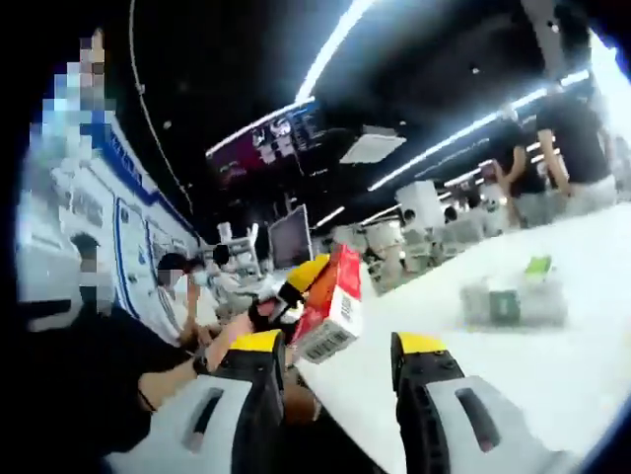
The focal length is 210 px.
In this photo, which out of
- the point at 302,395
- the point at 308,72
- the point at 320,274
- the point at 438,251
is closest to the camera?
the point at 320,274

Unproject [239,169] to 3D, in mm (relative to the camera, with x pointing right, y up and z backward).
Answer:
(-448, 323, -841)

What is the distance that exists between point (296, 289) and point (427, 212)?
5.044 m

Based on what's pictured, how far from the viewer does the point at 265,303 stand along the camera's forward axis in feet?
0.712

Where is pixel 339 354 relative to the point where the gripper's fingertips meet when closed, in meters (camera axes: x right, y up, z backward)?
(-0.007, -0.150, -0.211)

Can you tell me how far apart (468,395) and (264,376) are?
7.2cm

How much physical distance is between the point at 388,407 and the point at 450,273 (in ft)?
1.922

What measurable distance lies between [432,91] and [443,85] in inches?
7.94

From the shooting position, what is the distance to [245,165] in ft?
2.739

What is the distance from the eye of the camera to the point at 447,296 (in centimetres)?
44.0

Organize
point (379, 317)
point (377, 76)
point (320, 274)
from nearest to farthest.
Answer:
point (320, 274) < point (379, 317) < point (377, 76)

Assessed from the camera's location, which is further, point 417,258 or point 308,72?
point 417,258

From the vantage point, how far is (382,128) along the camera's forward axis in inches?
118.47

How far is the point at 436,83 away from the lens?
6.698 feet

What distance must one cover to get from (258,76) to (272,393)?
7.981ft

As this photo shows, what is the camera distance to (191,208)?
345.5 cm

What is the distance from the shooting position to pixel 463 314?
315mm

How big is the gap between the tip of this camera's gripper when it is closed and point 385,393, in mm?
149

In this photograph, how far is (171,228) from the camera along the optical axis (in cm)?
238.7

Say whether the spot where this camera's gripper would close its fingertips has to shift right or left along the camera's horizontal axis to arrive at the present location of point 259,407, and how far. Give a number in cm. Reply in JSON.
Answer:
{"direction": "left", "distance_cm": 3.7}

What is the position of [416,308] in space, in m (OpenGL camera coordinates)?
(0.185, -0.159, -0.444)

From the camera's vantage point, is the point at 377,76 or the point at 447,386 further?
the point at 377,76

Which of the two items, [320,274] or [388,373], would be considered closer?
[320,274]

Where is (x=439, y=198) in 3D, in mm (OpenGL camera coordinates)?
(2481, 999, -4583)

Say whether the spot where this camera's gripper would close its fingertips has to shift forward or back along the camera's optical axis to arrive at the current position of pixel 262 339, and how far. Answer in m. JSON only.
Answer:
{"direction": "back", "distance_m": 0.035}

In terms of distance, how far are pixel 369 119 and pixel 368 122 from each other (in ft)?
0.228

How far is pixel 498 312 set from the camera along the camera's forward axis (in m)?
0.227
